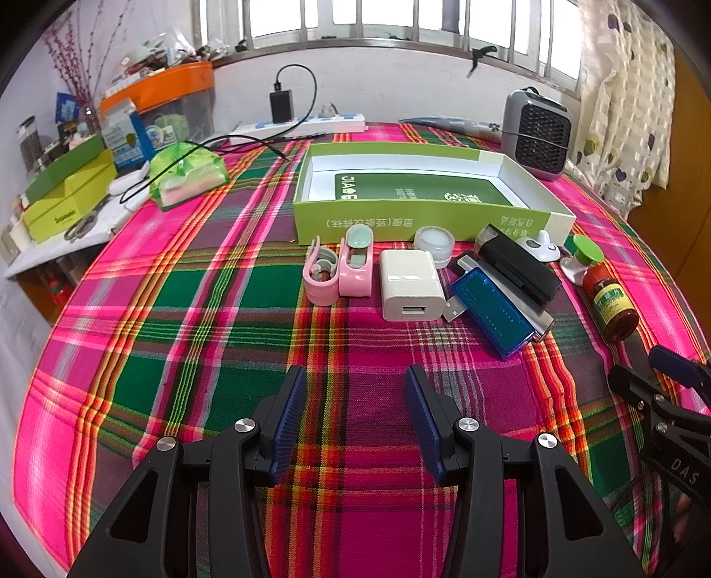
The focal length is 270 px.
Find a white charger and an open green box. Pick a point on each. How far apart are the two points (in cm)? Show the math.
White charger: at (410, 284), depth: about 14.1 cm
Open green box: at (425, 222), depth: about 18.2 cm
Gap across the image: about 5.1 cm
Depth gap = 18.2 - 14.1 = 4.1 cm
Total distance = sqrt(gap across the image^2 + depth gap^2) = sqrt(5.1^2 + 4.1^2) = 6.5 cm
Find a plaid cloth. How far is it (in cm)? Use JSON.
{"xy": [178, 312], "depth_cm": 15.5}
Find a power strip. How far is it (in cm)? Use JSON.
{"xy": [306, 124], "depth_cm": 40.8}
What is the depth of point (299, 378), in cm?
10.6
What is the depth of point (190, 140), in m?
0.474
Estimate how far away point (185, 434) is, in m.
0.104
